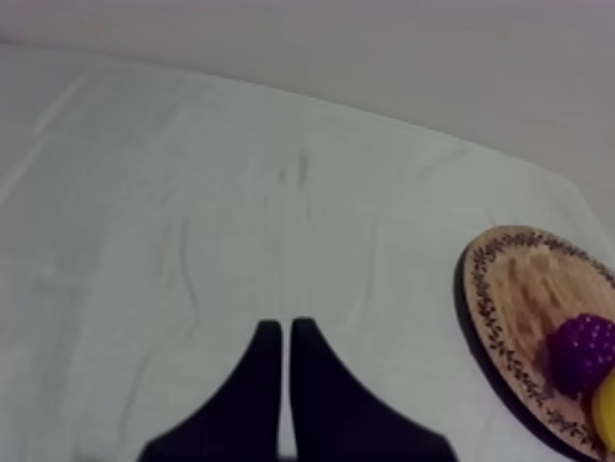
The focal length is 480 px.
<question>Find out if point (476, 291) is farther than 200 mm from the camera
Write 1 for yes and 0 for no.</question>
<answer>1</answer>
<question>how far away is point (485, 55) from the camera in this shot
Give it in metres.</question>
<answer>approx. 0.63 m</answer>
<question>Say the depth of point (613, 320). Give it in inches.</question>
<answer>approx. 18 in</answer>
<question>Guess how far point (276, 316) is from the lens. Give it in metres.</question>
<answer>approx. 0.36 m</answer>
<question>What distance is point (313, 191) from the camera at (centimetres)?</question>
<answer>approx. 49 cm</answer>
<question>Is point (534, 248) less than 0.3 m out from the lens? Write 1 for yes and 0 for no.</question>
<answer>0</answer>
